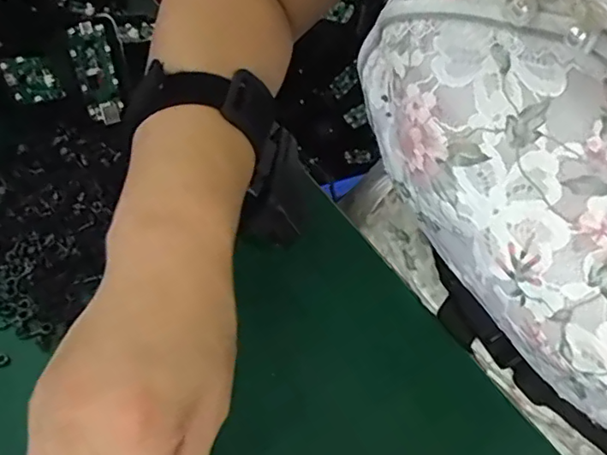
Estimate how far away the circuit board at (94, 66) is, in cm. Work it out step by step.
Edge pixels: (88, 20), (102, 123)
True size ≈ 7.1 cm
Apparent size = √((102 − 88)² + (123 − 20)²) = 104 px
Focal length ≈ 570 px
Distance = focal length × true size ÷ apparent size = 570 × 7.1 ÷ 104 = 38.9 cm
